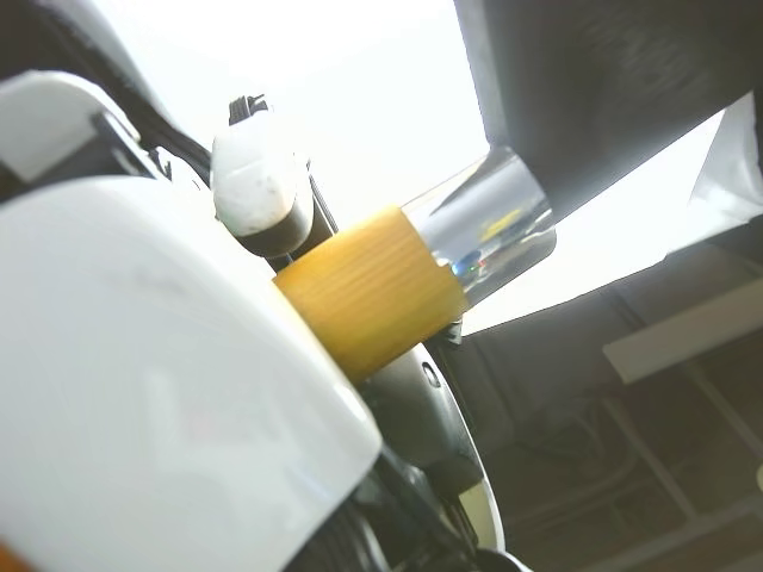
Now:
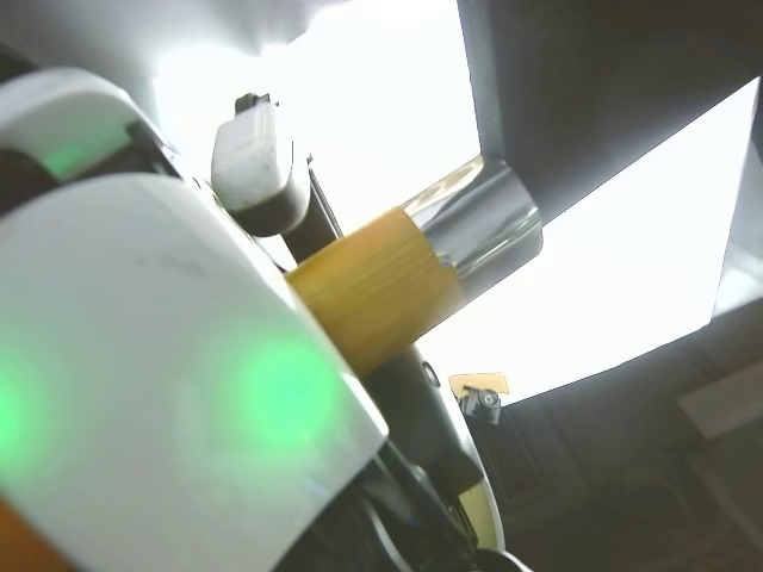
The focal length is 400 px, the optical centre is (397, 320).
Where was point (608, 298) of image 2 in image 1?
[573, 220]
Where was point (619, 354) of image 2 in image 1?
[572, 287]
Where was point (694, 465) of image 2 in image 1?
[609, 406]
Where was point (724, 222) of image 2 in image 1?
[705, 139]
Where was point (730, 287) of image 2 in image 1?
[690, 220]
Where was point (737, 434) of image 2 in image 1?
[647, 378]
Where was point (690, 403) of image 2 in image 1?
[612, 350]
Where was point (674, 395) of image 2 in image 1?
[599, 342]
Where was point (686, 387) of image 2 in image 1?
[610, 336]
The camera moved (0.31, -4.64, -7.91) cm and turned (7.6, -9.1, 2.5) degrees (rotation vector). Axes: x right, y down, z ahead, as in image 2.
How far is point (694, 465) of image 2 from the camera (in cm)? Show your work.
Match in image 1: (609, 406)
Lens distortion: too large to triangulate
Depth ≈ 176.5 cm
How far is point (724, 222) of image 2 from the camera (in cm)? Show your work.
Match in image 1: (705, 139)
Lens distortion: too large to triangulate
Depth ≈ 49.7 cm
